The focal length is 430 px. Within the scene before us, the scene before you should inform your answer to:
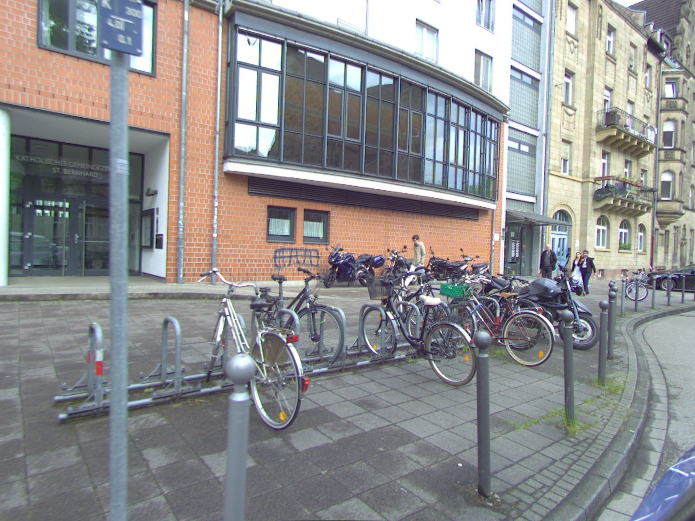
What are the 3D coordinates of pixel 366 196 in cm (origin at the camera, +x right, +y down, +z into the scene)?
(66, -213, 1473)

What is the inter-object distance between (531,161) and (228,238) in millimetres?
16461

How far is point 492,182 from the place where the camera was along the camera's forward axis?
1893 cm

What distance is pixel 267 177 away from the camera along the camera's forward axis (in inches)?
484

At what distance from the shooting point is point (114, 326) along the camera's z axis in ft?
21.2

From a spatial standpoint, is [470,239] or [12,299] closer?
[12,299]

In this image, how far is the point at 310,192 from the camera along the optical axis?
13.3 meters

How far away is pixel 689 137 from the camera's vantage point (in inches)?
1265

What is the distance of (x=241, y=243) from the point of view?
11.9 m

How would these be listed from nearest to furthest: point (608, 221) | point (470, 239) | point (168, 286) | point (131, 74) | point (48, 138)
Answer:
point (131, 74) < point (168, 286) < point (48, 138) < point (470, 239) < point (608, 221)

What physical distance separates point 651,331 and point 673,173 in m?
29.0

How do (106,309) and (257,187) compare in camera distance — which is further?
(257,187)

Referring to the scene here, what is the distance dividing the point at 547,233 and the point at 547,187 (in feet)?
7.18

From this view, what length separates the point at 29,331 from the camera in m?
5.86

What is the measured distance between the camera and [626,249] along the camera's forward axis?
27.2 meters

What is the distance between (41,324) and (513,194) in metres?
19.4

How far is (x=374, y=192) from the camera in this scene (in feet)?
48.7

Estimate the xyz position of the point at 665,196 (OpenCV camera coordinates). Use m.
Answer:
(23.00, -4.47, 31.79)

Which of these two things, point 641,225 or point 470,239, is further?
point 641,225

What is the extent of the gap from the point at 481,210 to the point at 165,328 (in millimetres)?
15173

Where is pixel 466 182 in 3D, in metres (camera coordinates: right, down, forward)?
(4.58, -2.89, 16.67)

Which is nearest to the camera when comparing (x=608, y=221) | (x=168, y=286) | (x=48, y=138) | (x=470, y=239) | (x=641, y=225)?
(x=168, y=286)

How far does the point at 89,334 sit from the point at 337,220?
29.5 feet
